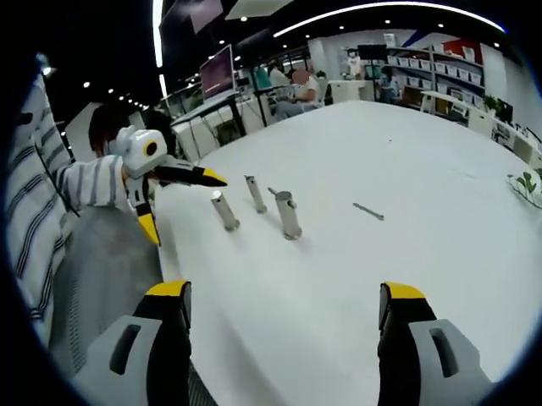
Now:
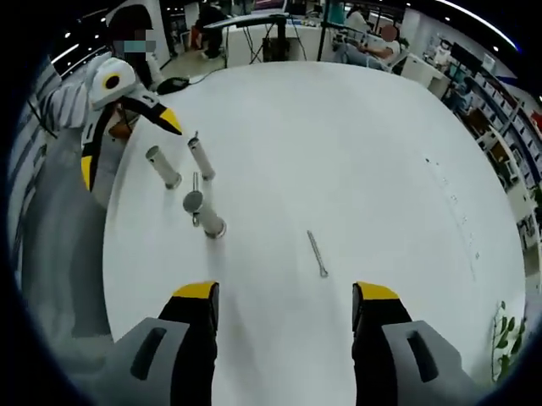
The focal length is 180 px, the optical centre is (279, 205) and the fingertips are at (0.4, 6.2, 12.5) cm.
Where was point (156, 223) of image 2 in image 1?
[234, 256]
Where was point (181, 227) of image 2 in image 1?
[262, 245]
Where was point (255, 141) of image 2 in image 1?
[278, 181]
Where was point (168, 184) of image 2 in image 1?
[228, 227]
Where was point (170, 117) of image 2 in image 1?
[212, 174]
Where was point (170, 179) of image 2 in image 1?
[231, 222]
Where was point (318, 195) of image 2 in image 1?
[344, 186]
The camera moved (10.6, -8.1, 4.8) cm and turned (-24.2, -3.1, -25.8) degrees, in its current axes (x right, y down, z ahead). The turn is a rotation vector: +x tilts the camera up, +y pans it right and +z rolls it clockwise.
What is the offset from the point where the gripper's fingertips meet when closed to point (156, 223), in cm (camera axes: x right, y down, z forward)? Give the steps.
Same point in image 1: (234, 256)
Lens distortion: too large to triangulate
Depth ≈ 18.9 cm
Right of the camera ≈ -15.8 cm
Down from the camera ≈ 2.3 cm
Offset = (right, down, depth) - fingertips = (-15.8, 2.3, 18.9) - (0.4, 6.2, 12.5) = (-16.2, -3.9, 6.4) cm
Would closing now pinch that exact spot? no
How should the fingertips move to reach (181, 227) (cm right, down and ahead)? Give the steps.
Same point in image 1: (262, 245)
Lens distortion: too large to triangulate
Depth ≈ 18.9 cm
Right of the camera ≈ -11.6 cm
Down from the camera ≈ 2.5 cm
Offset = (right, down, depth) - fingertips = (-11.6, 2.5, 18.9) - (0.4, 6.2, 12.5) = (-12.0, -3.7, 6.4) cm
Would closing now pinch that exact spot? no
